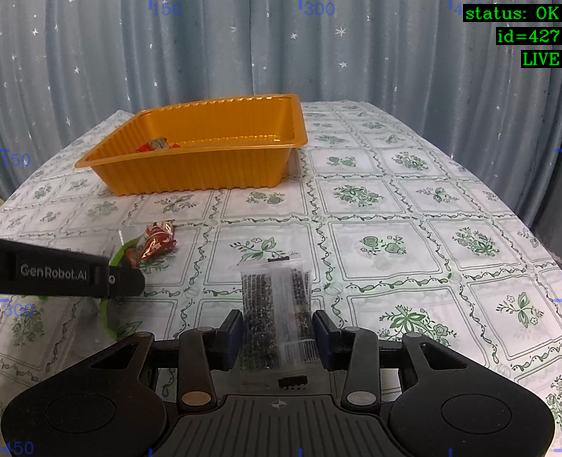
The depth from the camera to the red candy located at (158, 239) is 8.8 inches.
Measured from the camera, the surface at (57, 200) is 13.2 inches away.
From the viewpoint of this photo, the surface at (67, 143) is 30.1 inches away.
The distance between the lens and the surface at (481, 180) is 39.2 inches.
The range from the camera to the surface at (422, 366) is 2.5 inches.
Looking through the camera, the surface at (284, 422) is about 1.9 inches away.
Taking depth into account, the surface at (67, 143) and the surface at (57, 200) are 25.9 inches apart.
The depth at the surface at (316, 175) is 13.4 inches.
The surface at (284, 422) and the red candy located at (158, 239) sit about 8.2 inches from each other.
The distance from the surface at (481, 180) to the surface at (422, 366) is 50.5 inches.
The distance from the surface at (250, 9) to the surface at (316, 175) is 24.0 inches.
